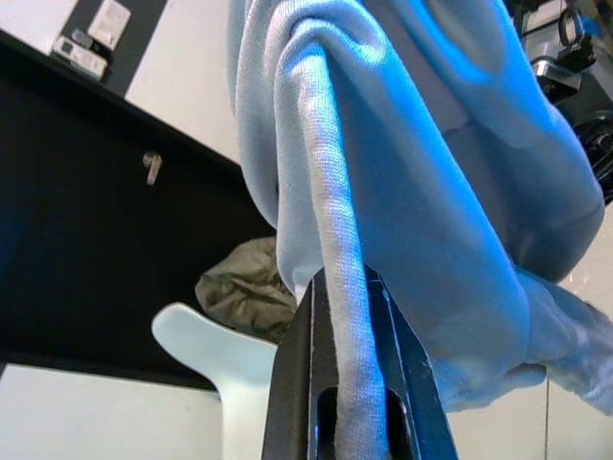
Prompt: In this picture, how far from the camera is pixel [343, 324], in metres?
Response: 0.069 metres.

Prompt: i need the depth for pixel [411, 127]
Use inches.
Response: 3.6 inches.

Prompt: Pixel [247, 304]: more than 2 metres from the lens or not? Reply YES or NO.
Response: NO.

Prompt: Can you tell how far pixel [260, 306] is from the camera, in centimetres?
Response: 115.2 centimetres.

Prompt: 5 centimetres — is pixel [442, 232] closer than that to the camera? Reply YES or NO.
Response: NO.

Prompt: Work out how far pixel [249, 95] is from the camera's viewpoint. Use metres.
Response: 0.108 metres.

